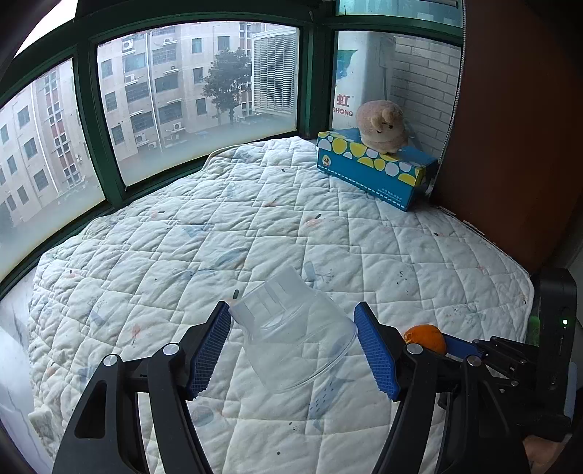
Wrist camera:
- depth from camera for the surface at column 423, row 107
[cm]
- 78.6 centimeters
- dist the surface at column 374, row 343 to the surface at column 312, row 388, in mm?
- 128 millimeters
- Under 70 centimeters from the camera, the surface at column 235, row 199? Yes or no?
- yes
